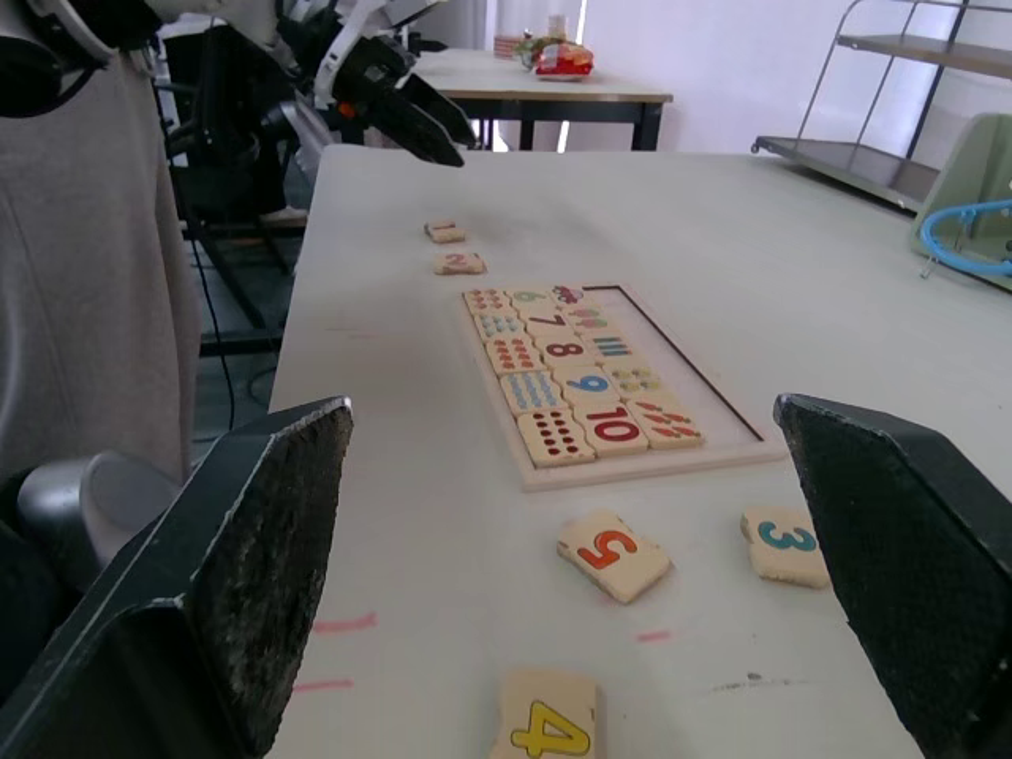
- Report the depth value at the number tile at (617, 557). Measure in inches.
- 8.6 inches
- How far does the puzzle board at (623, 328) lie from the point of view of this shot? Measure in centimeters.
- 37.9 centimeters
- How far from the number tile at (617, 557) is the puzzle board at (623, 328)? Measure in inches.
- 7.5 inches
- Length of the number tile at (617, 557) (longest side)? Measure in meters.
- 0.037 meters
